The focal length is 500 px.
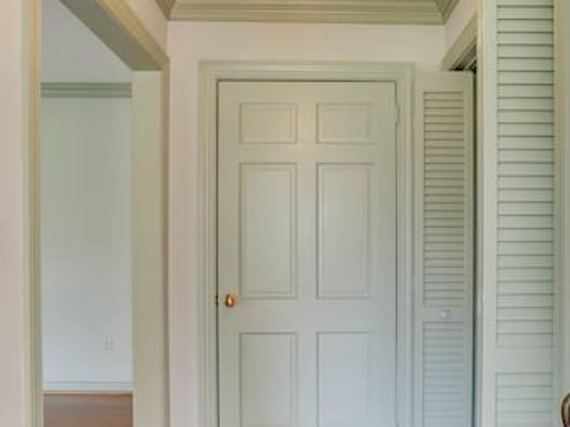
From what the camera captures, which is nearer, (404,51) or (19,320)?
(19,320)

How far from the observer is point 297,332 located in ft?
8.77

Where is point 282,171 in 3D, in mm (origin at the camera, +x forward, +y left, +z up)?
(2717, 4, 217)

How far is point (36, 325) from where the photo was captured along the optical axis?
1.43 meters

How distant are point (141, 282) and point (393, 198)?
4.52 ft

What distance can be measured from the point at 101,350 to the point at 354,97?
2972mm

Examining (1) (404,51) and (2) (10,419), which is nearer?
(2) (10,419)

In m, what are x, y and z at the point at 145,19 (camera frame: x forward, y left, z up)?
(2.43, 0.63, 0.88)

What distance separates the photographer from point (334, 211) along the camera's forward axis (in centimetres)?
269

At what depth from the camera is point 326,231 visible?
2693 mm

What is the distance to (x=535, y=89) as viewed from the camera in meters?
1.38

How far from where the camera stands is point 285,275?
106 inches

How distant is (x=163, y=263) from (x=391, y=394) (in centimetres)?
140

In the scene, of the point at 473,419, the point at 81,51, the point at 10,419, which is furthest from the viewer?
the point at 81,51

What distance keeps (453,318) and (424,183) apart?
0.72 metres

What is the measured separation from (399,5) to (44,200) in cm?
319

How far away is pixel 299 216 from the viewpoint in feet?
8.86

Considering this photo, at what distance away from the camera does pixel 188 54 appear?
2.78 meters

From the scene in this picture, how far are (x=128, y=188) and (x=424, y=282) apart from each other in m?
2.73

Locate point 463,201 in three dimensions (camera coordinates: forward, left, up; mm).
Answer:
(2504, -922, 57)

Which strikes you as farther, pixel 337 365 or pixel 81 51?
pixel 81 51

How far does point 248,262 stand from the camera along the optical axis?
8.89ft

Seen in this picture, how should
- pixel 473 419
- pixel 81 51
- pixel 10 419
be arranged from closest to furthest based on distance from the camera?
1. pixel 10 419
2. pixel 473 419
3. pixel 81 51
